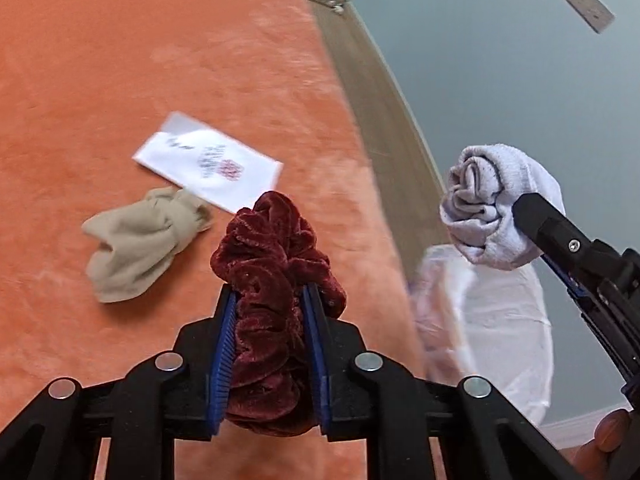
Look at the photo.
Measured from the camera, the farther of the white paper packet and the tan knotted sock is the white paper packet.
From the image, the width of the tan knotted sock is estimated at 5 centimeters.
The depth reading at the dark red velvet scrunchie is 13 centimeters.
